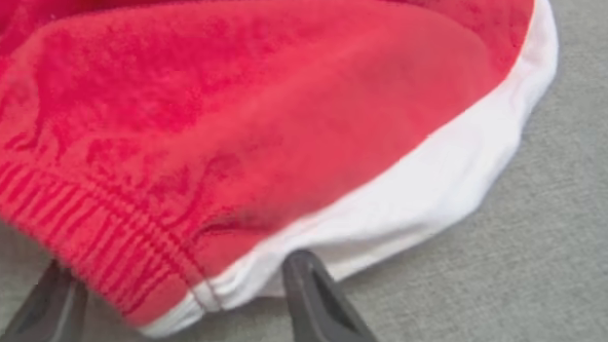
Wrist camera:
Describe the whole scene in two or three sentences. A red piece of clothing with a white panel along one side lies on a plain grey surface. One end of it is gathered into a ribbed, elastic-looking band. Two dark gripper fingers reach in from the bottom of the view.
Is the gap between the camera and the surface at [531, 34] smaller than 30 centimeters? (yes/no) yes
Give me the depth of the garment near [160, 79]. 12.6 centimeters
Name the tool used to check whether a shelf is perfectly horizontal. A spirit level
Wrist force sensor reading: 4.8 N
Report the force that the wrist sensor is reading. 4.8 N
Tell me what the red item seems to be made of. It seems to be made of soft fabric.
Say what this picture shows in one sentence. It shows a robot gripper's dark fingers close to a red and white garment spread on a grey surface.
